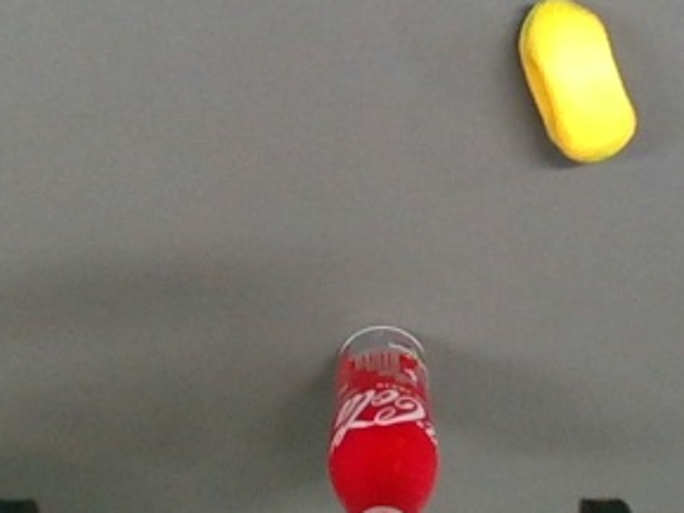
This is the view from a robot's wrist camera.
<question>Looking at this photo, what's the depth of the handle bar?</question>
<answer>not found</answer>
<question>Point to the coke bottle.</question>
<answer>column 384, row 450</answer>
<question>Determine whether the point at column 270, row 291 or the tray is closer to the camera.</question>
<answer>not found</answer>
